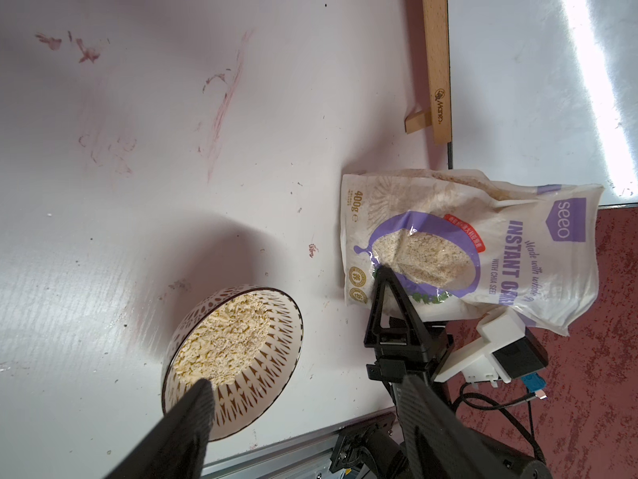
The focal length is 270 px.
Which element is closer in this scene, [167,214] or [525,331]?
[167,214]

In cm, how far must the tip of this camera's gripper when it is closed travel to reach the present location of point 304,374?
28.4

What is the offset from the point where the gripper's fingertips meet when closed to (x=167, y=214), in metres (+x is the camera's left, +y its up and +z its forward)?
(0.107, 0.067, 0.096)

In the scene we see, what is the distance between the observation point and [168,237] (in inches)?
7.69

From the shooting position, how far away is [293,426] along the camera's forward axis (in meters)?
0.368

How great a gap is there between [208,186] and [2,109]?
4.34 inches

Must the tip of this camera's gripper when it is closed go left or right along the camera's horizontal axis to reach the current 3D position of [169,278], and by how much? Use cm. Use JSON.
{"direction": "left", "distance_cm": 11.2}

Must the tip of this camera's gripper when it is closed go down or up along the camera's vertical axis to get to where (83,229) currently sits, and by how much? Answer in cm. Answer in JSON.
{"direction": "up", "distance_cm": 5.6}

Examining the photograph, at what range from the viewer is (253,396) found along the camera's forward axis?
23.4 centimetres

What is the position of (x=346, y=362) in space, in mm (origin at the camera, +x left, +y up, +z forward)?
(-42, -180, 423)

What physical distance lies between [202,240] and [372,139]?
228 mm

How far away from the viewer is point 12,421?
15.8cm

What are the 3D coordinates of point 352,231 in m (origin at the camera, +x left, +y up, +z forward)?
(-0.036, 0.009, 0.298)

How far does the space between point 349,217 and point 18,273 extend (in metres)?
0.258

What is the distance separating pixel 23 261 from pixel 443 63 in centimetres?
38.4

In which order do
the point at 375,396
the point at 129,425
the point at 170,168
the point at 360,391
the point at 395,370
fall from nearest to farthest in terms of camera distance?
the point at 170,168, the point at 129,425, the point at 395,370, the point at 360,391, the point at 375,396

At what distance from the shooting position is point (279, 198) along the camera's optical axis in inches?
10.10

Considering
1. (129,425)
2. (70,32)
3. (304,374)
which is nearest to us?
(70,32)

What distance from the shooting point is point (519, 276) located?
227 millimetres

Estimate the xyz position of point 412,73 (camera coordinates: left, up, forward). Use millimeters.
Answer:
(-120, 202, 353)

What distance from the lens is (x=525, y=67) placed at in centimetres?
29.0

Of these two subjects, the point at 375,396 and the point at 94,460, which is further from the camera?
the point at 375,396

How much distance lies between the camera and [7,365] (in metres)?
0.150

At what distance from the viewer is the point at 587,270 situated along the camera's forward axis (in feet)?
0.689

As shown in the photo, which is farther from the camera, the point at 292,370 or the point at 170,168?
the point at 292,370

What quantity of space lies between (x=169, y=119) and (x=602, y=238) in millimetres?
878

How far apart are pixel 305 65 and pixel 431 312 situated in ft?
0.831
